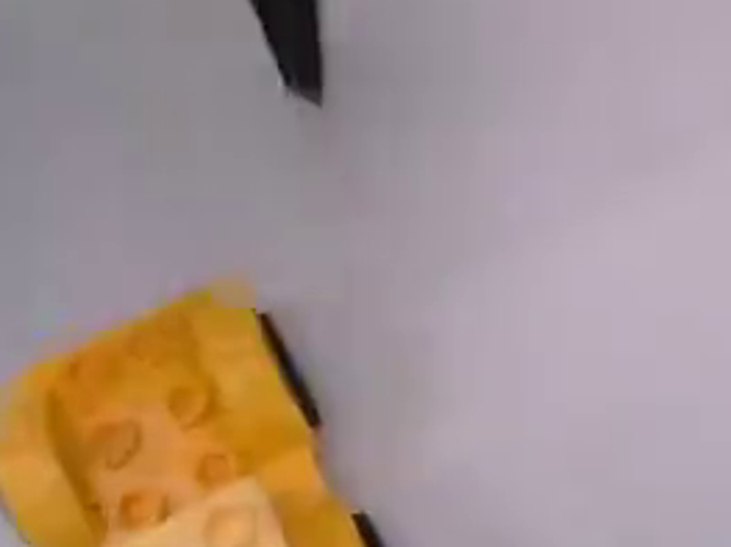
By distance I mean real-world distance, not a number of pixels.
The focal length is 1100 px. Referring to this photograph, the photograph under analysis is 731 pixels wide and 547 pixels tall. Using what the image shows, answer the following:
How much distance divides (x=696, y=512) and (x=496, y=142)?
0.10 metres

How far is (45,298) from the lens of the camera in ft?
0.88

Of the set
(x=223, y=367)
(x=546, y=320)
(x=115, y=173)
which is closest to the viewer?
(x=223, y=367)

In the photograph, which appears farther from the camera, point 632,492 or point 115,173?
point 115,173

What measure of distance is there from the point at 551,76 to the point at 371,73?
46 mm

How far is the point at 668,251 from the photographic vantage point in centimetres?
25.4

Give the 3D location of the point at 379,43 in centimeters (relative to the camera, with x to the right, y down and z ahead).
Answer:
(0.4, -6.0, 28.4)

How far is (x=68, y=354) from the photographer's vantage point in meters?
0.24

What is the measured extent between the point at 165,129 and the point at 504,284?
94 millimetres

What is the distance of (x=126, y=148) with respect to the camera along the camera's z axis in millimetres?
282

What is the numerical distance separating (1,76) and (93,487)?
11.9cm

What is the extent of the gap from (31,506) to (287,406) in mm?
50

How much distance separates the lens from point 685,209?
0.26 metres

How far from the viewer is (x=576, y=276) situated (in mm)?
255

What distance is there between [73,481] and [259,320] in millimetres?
48

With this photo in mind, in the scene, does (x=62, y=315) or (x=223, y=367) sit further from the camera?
(x=62, y=315)

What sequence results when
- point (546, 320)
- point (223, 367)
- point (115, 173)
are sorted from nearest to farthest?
point (223, 367)
point (546, 320)
point (115, 173)

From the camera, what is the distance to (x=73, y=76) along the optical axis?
291mm

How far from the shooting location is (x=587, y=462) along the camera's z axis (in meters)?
0.24

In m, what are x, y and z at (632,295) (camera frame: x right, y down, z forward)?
(0.063, 0.005, 0.251)

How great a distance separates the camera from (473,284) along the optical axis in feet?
0.84

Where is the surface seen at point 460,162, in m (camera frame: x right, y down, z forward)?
(0.024, -0.027, 0.269)

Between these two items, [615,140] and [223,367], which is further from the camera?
[615,140]
